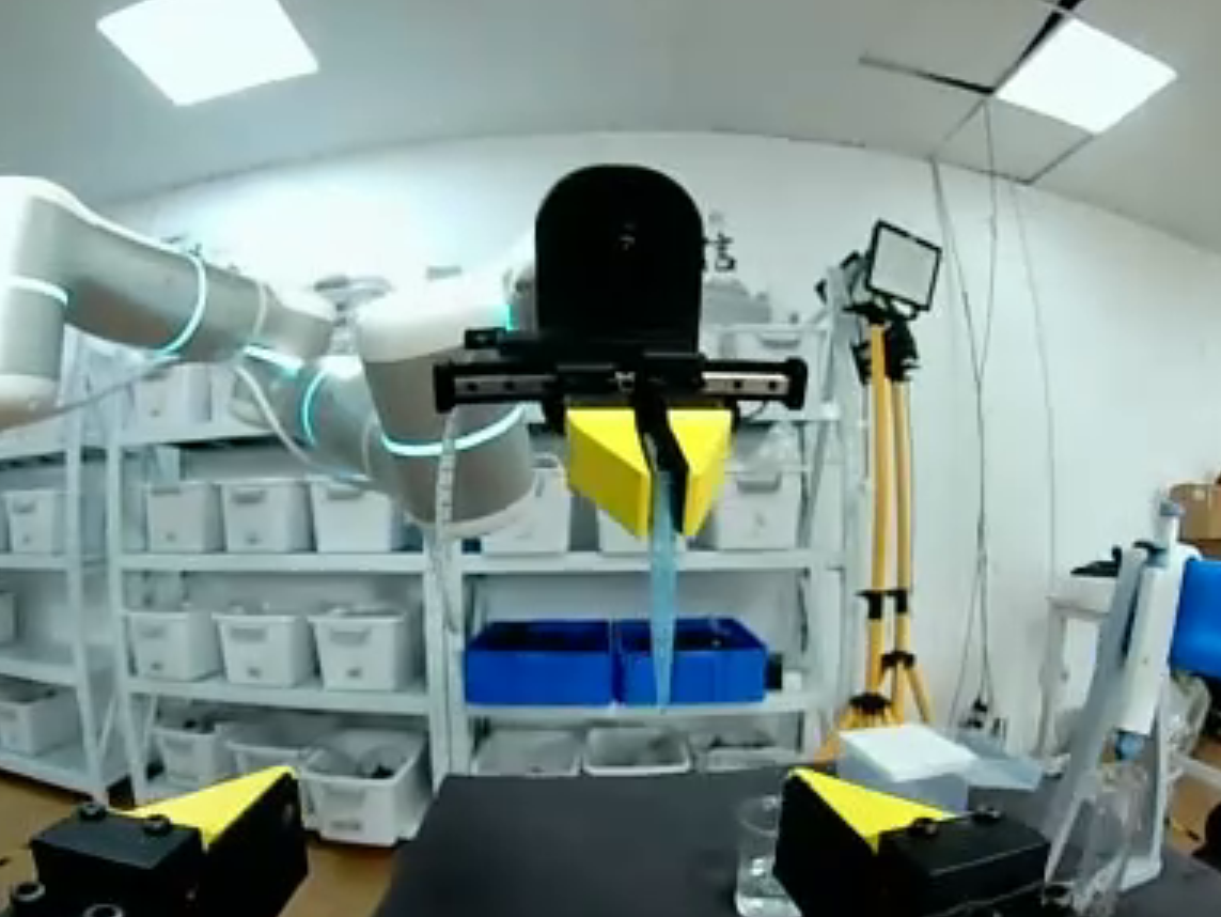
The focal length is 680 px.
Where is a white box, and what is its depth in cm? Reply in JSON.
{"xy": [363, 642], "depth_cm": 194.0}
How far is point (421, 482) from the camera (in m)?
0.46
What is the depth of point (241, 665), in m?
1.97
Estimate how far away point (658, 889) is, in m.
0.49
